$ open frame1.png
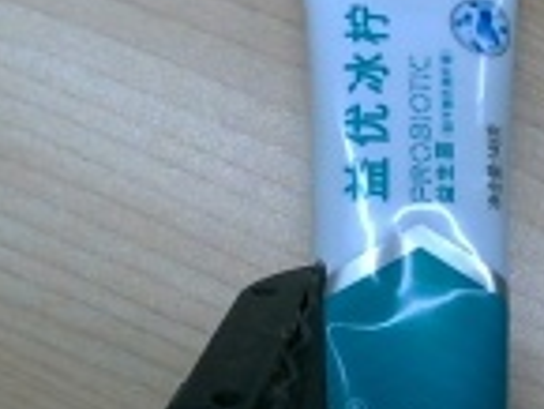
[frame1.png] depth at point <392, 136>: 14.7 cm
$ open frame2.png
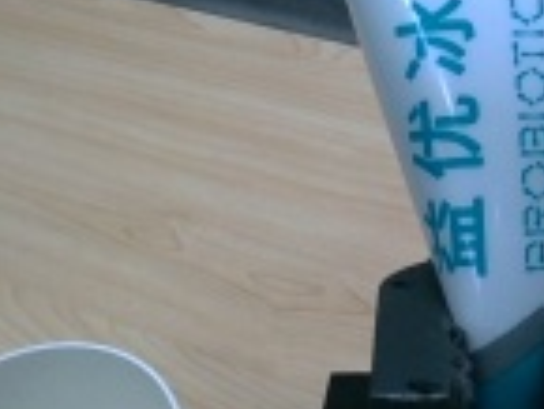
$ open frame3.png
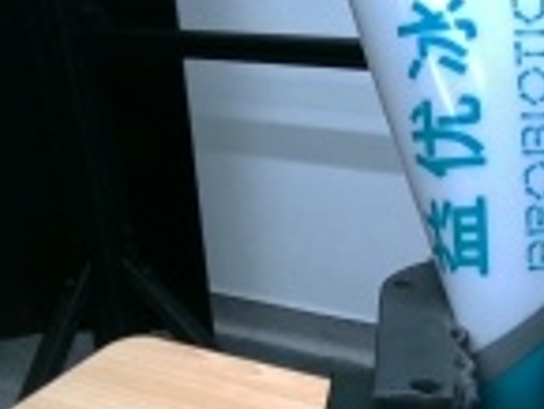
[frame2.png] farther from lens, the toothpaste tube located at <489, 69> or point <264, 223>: Point <264, 223>
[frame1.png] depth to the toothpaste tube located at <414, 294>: 13.8 cm
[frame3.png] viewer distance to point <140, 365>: 60.7 cm
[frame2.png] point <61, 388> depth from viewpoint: 23.5 cm
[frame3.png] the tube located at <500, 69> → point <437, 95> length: 0.7 cm
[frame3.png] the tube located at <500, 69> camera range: 7.9 cm
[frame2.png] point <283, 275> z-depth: 37.1 cm
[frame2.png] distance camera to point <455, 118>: 7.9 cm
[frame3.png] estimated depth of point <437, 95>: 8.1 cm
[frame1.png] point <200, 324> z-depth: 16.1 cm
